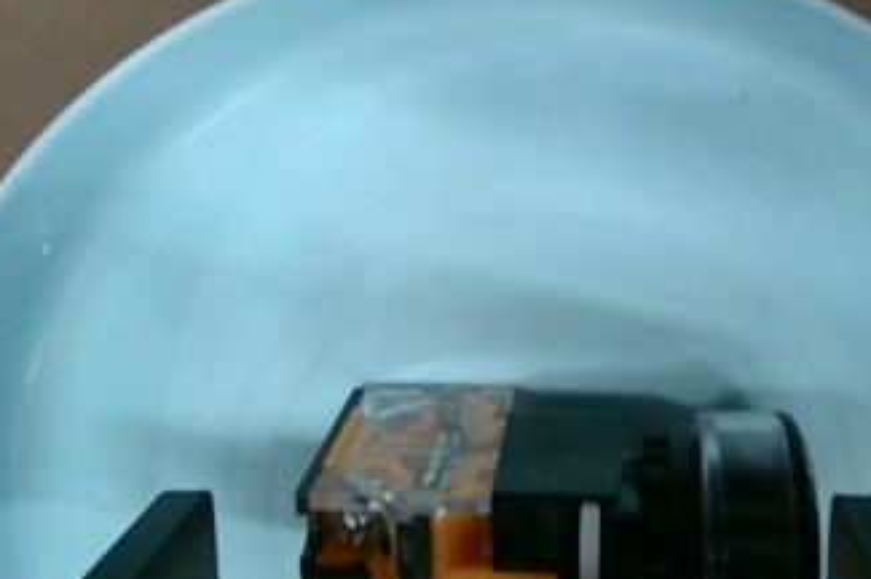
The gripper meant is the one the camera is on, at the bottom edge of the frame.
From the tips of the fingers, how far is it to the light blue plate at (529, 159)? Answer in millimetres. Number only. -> 63
